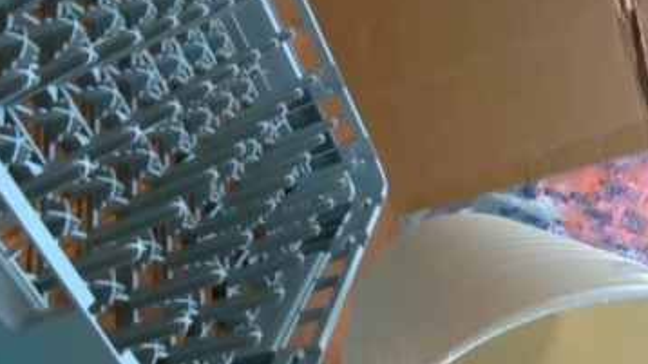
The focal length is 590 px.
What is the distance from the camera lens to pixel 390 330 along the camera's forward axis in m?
0.098

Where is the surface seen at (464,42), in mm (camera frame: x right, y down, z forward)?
(212, -208, 903)

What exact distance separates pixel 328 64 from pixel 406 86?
28.1 centimetres

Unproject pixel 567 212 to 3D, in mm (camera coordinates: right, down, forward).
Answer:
(414, 53, 991)

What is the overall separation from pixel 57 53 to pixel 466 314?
0.417 m

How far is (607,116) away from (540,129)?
10.0cm

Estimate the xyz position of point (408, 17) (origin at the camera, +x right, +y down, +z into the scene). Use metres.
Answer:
(0.127, -0.245, 0.903)

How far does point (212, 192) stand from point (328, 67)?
0.764 feet

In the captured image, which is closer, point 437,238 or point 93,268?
point 437,238

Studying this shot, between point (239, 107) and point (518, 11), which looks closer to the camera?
point (239, 107)

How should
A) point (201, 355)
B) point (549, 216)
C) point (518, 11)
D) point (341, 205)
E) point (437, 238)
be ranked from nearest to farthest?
1. point (437, 238)
2. point (201, 355)
3. point (341, 205)
4. point (518, 11)
5. point (549, 216)

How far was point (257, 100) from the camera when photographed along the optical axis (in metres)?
0.680

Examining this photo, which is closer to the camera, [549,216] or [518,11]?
[518,11]

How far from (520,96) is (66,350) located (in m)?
0.795

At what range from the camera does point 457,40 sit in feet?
2.963

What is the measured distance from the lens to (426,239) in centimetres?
13.5

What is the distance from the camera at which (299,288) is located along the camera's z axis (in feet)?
1.810

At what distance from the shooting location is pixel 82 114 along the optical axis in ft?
1.471

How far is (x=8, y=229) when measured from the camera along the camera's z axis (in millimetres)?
302

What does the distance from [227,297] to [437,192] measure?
1.876ft

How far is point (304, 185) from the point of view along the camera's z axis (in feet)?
2.313

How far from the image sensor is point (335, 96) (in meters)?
0.702

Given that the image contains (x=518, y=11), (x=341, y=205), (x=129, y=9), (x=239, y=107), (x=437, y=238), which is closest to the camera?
(x=437, y=238)
